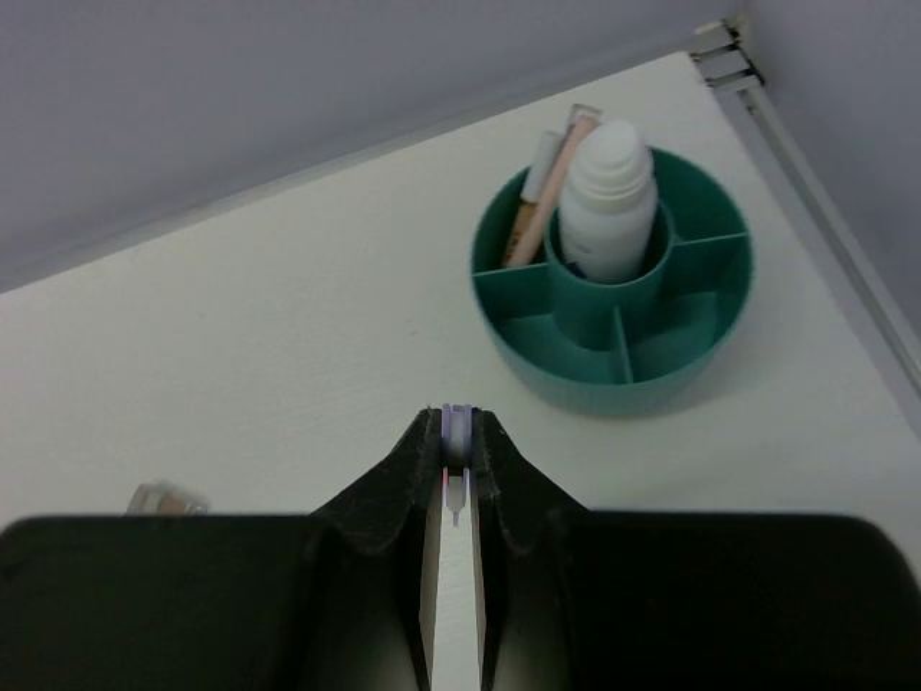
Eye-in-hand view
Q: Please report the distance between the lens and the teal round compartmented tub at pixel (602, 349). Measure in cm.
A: That's 34.6cm.
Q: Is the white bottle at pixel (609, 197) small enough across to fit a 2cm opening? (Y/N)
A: N.
